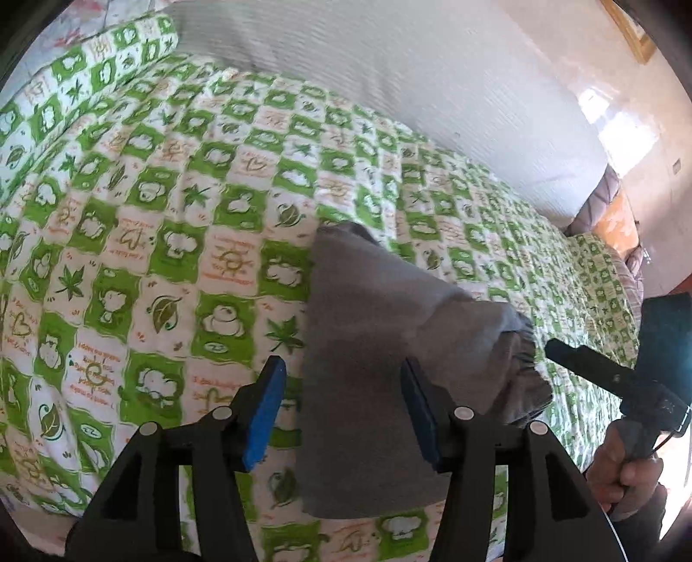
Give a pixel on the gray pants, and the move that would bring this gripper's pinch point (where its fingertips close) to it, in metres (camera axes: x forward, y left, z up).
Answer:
(380,346), offset (0.005, -0.020, 0.006)

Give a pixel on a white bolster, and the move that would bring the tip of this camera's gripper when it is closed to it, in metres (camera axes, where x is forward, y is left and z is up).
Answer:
[432, 86], offset (0.231, -0.166, 0.412)

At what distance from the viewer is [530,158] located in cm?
47.3

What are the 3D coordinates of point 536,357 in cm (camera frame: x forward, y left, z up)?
(24.1, -22.3, -7.5)

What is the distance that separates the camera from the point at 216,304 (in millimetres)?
154

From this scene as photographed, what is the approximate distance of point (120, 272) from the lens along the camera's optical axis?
129 mm

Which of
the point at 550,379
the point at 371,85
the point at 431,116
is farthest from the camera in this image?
the point at 431,116

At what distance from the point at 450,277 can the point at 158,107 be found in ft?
1.189

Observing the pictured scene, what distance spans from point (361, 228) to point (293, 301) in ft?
0.244

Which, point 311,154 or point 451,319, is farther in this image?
point 311,154

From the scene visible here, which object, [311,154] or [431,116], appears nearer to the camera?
[311,154]

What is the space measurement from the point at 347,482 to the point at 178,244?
17.8cm

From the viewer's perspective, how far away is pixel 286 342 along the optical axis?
0.163 meters

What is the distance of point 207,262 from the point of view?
0.528ft

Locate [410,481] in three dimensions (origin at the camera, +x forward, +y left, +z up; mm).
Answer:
(108, -35, -97)

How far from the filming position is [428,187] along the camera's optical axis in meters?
0.324

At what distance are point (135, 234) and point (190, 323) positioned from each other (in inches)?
3.11

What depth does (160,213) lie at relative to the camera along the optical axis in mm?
155

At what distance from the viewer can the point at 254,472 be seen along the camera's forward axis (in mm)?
116
